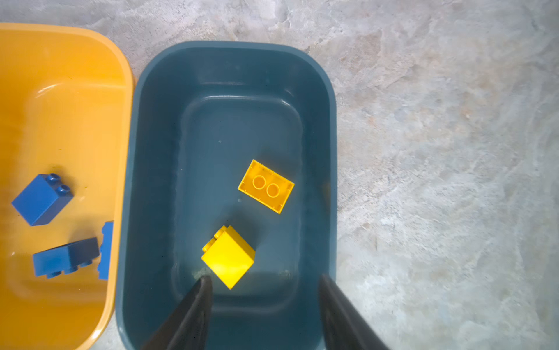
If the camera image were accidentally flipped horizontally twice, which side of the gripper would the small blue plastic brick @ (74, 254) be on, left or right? Left.
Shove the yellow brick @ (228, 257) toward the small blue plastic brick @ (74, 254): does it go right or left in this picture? Left.
